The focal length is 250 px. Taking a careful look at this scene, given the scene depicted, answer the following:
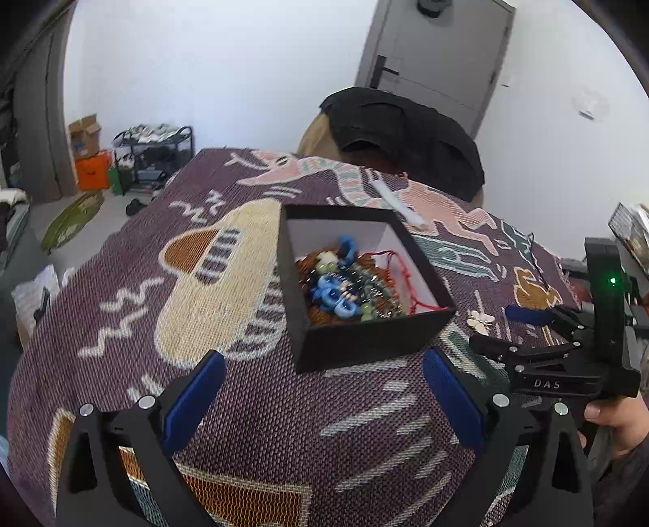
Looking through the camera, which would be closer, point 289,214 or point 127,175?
point 289,214

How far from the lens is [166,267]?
19.6 cm

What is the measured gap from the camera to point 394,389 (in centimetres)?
16.5

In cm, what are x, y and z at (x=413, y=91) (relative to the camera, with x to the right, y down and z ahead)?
(55.2, -116.0, 115.9)

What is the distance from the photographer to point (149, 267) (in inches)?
7.49

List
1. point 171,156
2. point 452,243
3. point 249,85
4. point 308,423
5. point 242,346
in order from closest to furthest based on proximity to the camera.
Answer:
point 308,423 < point 242,346 < point 452,243 < point 249,85 < point 171,156

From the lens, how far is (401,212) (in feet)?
1.125

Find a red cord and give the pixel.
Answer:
[410, 289]

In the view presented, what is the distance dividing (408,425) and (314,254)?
15.8cm

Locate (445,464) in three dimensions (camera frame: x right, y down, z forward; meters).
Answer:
(0.086, 0.134, 0.125)

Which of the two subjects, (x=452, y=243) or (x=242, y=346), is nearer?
(x=242, y=346)

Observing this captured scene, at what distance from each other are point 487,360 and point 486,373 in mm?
16

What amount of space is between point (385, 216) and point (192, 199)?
0.767 feet

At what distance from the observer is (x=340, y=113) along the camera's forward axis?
0.472 meters

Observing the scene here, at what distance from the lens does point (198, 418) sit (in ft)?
0.254

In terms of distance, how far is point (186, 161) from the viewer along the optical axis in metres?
1.432

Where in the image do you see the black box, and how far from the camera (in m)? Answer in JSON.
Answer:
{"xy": [357, 341], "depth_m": 0.142}

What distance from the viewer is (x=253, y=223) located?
0.863 ft

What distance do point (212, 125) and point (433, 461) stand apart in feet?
6.209
